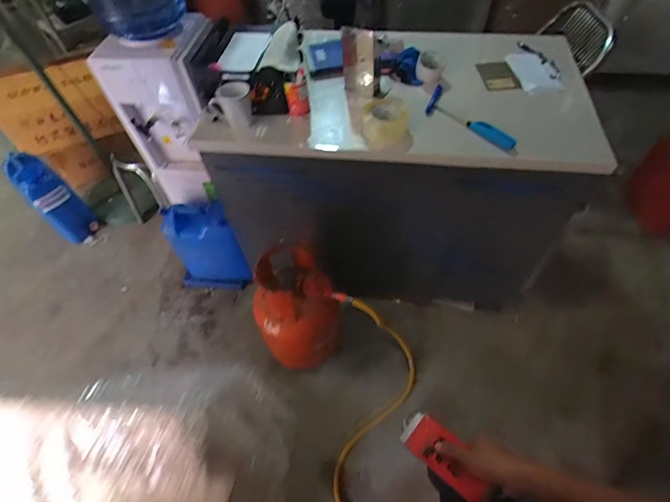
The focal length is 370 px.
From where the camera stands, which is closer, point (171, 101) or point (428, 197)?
point (428, 197)

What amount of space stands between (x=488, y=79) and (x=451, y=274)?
77.2 centimetres

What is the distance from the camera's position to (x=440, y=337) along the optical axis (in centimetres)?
155.7

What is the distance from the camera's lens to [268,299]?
3.879ft

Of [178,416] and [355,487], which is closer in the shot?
[178,416]

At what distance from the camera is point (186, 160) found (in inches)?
58.19

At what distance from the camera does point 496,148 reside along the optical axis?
3.108 ft

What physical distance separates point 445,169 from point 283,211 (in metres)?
0.585

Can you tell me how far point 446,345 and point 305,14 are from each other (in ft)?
7.103

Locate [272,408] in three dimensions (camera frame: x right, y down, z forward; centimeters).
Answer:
(-22.3, 56.8, 133.3)

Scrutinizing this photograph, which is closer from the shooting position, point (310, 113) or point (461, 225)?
point (310, 113)

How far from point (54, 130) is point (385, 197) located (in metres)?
2.082

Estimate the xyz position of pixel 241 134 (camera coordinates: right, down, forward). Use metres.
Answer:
(-0.277, -0.344, 1.095)

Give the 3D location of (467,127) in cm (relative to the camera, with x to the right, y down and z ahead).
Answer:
(35.7, -33.4, 99.9)

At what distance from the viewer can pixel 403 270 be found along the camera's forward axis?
165.1 cm

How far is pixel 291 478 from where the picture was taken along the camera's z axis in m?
1.248

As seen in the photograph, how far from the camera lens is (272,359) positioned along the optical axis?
5.552 ft

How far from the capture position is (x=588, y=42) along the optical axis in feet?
4.101

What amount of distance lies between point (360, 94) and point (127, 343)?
1435 millimetres

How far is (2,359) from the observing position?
1.627 meters

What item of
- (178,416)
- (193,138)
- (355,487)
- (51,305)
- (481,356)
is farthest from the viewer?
(51,305)

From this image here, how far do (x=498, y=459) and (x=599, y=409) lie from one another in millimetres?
1166

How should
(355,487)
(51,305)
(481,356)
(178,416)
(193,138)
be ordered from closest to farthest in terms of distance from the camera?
(178,416) → (193,138) → (355,487) → (481,356) → (51,305)
